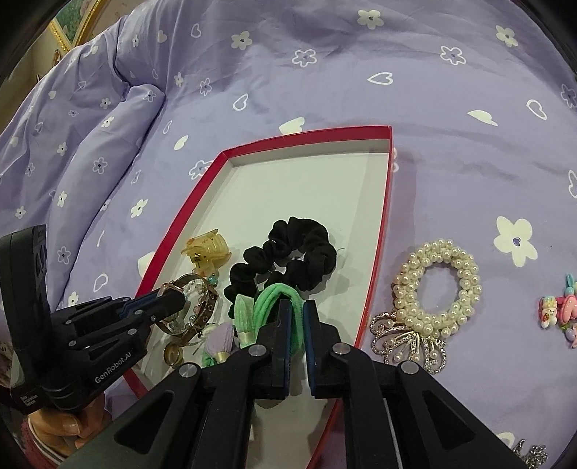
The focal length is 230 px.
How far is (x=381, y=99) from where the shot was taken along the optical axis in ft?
0.712

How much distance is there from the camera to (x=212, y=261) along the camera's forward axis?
0.610 feet

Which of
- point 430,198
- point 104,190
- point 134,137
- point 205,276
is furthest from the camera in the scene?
point 134,137

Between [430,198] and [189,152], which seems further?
[189,152]

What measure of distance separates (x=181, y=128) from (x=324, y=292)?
465mm

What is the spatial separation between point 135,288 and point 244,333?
199mm

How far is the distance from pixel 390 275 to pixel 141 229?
0.330 metres

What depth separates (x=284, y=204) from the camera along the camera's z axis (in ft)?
0.667

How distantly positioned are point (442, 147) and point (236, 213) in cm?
21.4

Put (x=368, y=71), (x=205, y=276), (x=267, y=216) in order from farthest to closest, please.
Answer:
(x=368, y=71) > (x=267, y=216) > (x=205, y=276)

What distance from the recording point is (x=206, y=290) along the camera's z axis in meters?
0.173

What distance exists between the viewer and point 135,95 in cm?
46.5

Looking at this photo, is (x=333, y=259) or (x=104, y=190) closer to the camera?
(x=333, y=259)

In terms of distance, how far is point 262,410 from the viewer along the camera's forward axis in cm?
10.7

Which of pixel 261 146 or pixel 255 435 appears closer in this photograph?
pixel 255 435

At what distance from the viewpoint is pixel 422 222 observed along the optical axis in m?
0.140

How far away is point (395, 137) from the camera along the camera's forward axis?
19.1 cm

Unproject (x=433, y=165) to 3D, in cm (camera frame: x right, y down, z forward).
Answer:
(12.5, -6.2, 15.9)

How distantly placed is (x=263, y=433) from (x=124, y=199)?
0.486 metres

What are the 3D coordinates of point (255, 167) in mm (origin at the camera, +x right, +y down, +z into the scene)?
(-40, -81, 259)

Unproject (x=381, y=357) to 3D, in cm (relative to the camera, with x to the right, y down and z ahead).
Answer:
(5.3, 6.8, 10.5)

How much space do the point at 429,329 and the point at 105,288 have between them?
392 mm

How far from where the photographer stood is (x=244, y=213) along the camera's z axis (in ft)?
0.719
